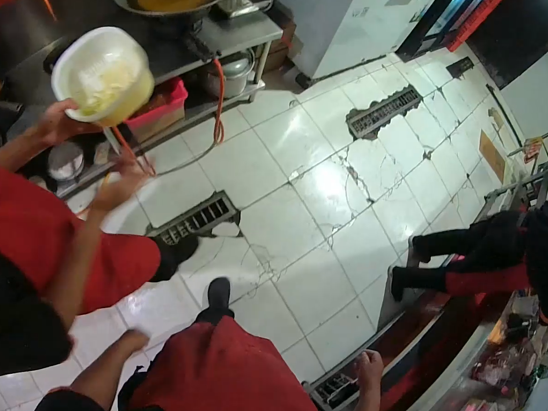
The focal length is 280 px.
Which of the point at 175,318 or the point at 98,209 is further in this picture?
the point at 175,318

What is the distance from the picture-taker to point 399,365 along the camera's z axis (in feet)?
3.65

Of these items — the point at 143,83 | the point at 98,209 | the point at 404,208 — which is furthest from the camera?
the point at 404,208

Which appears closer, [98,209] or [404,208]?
[98,209]

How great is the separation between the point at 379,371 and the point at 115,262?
73.2 centimetres

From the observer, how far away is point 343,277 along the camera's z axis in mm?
1649

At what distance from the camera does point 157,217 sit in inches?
57.80

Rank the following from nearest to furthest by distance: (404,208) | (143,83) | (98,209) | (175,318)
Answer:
(98,209)
(143,83)
(175,318)
(404,208)

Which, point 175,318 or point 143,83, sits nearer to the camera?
point 143,83

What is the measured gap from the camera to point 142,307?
4.327 ft

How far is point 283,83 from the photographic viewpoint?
184.8 cm

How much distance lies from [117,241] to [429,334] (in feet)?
5.09

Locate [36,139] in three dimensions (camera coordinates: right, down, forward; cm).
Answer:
(-45.2, -13.8, 39.9)

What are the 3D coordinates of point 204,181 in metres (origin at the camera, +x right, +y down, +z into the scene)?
(-0.389, -0.135, 1.552)

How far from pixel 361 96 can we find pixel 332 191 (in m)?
0.88

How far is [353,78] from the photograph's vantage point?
205.3cm

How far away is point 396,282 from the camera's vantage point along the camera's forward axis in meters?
1.74

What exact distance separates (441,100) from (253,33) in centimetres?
216.0

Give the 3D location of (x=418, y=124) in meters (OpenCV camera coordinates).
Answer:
(1.289, -0.686, 2.174)

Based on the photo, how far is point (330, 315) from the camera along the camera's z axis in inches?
61.34

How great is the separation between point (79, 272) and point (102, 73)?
0.46 metres

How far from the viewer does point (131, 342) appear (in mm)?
553

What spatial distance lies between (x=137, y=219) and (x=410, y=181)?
188.4 centimetres
